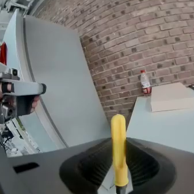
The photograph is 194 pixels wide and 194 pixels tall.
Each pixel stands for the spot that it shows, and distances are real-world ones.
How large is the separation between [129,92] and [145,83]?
0.645 feet

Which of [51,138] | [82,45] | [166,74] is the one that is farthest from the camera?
[82,45]

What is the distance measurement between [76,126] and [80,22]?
38.53 inches

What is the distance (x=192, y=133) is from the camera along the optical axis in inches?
6.86

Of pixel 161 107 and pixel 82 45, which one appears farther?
pixel 82 45

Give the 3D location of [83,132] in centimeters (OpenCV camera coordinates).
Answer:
(-10.1, 25.2, 61.3)

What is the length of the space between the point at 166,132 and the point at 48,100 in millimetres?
570

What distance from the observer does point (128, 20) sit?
549 millimetres

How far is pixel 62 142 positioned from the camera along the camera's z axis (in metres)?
0.47

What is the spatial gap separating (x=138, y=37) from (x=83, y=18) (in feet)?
2.01

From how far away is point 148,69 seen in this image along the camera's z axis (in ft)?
2.01

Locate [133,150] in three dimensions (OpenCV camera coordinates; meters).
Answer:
(0.039, 0.064, 0.087)

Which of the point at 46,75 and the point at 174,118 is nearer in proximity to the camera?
the point at 174,118

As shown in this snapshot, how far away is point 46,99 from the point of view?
449 millimetres

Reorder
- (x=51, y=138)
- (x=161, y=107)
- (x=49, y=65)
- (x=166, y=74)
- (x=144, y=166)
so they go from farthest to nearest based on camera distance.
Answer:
1. (x=166, y=74)
2. (x=49, y=65)
3. (x=51, y=138)
4. (x=161, y=107)
5. (x=144, y=166)

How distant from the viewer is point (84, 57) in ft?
2.57

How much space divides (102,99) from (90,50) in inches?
20.02

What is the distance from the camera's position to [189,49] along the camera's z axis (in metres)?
0.37

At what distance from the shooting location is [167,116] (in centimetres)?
32.7

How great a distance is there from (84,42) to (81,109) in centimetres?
66.2

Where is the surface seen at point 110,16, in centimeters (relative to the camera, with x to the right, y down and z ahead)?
(7.2, -71.8, 60.7)

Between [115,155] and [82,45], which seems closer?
[115,155]

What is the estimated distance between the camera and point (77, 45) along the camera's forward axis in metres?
0.73
